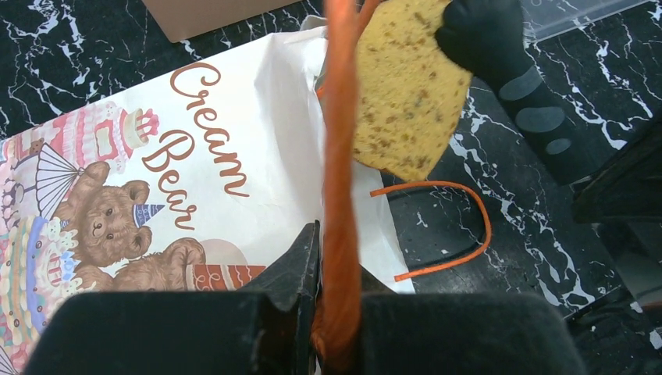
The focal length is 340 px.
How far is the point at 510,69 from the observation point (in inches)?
7.24

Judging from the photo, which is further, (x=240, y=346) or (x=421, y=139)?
(x=421, y=139)

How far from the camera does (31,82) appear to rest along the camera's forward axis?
1.126 feet

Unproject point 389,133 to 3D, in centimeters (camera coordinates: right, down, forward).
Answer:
(3.6, -3.2, 18.8)

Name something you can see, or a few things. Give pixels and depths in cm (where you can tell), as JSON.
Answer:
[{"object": "paper bag", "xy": [258, 133]}, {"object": "orange cord handle", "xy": [341, 156]}, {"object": "toast slice", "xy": [406, 94], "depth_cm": 19.1}]

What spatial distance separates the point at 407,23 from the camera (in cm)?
19.4

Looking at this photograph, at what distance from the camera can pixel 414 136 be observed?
19.0cm

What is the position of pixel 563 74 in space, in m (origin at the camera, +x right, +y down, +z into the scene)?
(0.246, -0.120, 0.344)

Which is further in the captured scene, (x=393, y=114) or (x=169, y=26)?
(x=169, y=26)

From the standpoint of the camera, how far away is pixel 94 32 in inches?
14.03

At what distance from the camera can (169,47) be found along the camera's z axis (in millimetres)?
352

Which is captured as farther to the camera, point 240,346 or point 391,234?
point 391,234

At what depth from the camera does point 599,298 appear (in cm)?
29.5

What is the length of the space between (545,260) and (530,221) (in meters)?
0.037

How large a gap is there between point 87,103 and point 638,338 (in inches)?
21.95

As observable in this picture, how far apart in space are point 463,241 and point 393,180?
0.273 feet

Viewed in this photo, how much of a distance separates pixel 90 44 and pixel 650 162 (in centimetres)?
47.2

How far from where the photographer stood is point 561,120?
18.7 centimetres
